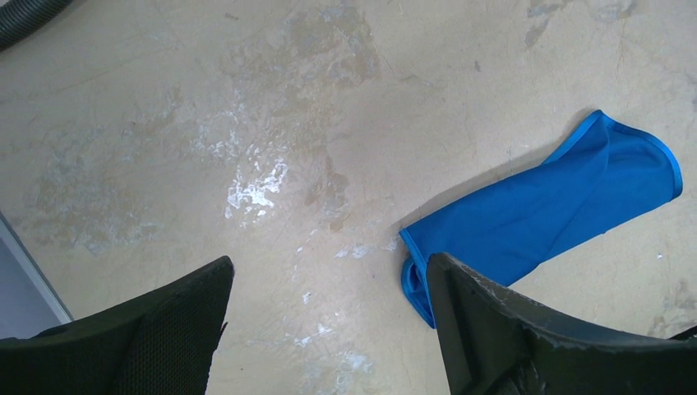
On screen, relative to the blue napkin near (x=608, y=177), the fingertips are lower.
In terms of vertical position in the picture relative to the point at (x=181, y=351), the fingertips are further up.
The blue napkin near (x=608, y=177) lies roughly 31cm from the fingertips.
